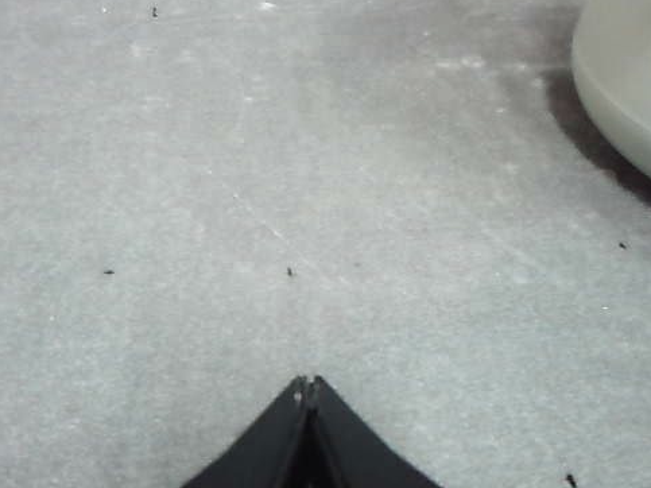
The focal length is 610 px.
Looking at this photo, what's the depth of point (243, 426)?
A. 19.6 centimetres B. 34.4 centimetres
A.
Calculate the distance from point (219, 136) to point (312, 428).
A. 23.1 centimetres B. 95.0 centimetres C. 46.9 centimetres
A.
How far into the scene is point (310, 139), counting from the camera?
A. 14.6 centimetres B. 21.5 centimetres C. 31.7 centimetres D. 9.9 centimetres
C.
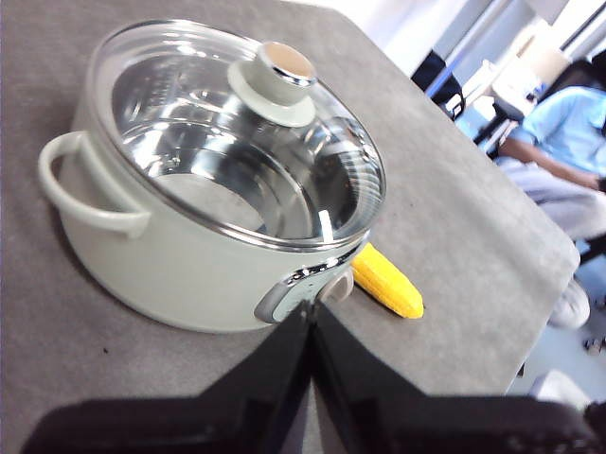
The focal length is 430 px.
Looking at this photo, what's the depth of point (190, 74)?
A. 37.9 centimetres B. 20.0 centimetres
A.
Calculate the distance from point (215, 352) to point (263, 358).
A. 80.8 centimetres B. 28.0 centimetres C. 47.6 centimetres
B.
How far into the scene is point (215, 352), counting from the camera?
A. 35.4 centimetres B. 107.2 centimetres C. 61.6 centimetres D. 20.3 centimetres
A.
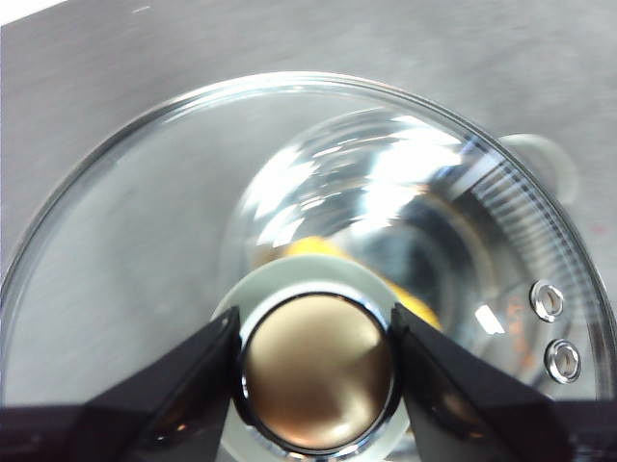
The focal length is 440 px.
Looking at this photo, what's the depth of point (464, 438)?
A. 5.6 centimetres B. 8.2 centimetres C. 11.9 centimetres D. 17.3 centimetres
B.
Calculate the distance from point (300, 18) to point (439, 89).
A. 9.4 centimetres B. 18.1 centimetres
B.
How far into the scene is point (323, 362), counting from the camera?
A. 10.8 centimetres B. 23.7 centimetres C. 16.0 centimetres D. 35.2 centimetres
A.
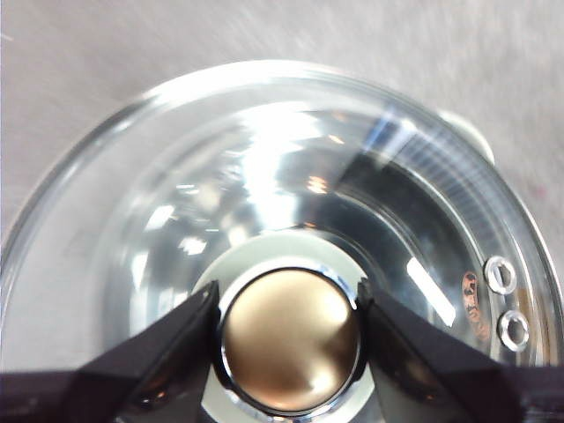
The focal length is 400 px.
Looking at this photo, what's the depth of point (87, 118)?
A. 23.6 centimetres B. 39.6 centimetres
B.
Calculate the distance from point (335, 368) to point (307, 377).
0.8 centimetres.
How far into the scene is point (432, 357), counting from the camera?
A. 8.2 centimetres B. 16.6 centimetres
A.
